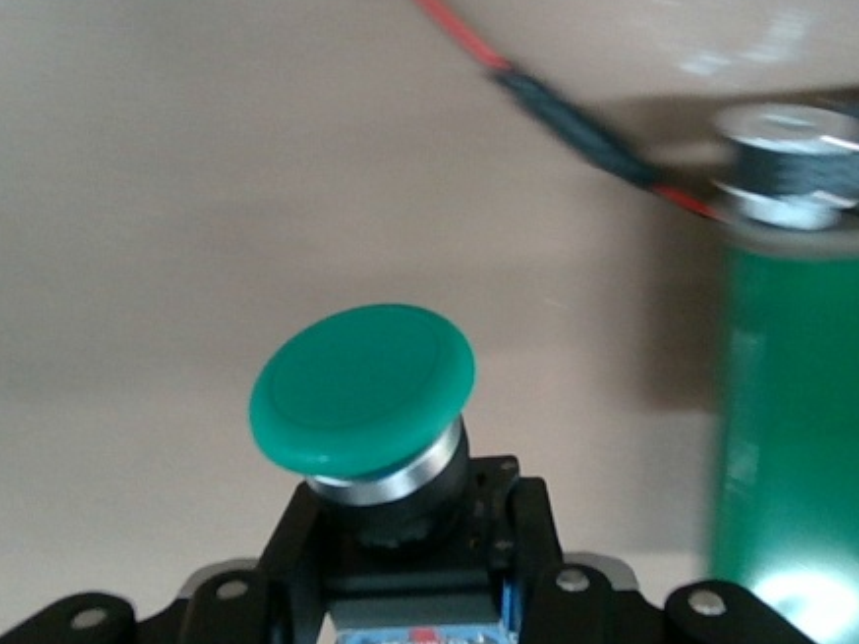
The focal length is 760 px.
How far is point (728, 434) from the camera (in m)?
0.197
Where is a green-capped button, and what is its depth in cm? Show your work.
Location: (366, 383)
Endpoints: (258, 443), (464, 340)
Span in pixels = √((464 − 258)² + (443 − 340)²) = 230 px
Real span ≈ 3.7 cm
Distance from the camera = focal length × real span / span in pixels = 760 × 3.7 / 230 = 12.2 cm
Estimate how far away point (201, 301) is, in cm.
26.1
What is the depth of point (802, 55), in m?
0.217
